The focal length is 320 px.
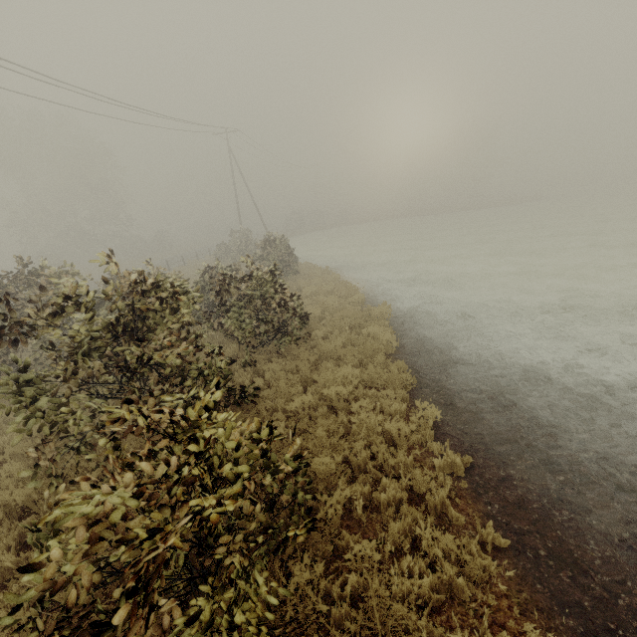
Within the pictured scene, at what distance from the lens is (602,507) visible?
170 inches

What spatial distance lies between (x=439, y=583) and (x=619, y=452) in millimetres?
3928

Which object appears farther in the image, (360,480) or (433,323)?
(433,323)

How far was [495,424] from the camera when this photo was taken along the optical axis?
6035 millimetres

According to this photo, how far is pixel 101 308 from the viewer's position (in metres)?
10.6

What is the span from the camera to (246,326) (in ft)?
27.2

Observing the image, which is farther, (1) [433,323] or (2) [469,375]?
(1) [433,323]

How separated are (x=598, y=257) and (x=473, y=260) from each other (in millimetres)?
6203

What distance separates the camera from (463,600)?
3.52 meters

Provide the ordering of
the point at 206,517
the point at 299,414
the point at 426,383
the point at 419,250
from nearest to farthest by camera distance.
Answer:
the point at 206,517 → the point at 299,414 → the point at 426,383 → the point at 419,250

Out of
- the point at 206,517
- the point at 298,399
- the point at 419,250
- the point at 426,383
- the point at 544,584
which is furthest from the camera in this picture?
the point at 419,250

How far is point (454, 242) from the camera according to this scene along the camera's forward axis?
2780cm

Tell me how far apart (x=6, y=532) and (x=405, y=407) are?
680 cm

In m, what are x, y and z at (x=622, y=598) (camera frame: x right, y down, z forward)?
(3.22, 2.97, 3.37)

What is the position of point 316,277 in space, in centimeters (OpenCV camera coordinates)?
(-14, -229, 1769)

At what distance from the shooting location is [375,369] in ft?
25.2

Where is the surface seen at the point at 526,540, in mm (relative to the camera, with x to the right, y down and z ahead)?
(2619, 2807, 4020)

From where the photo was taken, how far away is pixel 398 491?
457 cm

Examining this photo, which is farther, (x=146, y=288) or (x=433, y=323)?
(x=433, y=323)
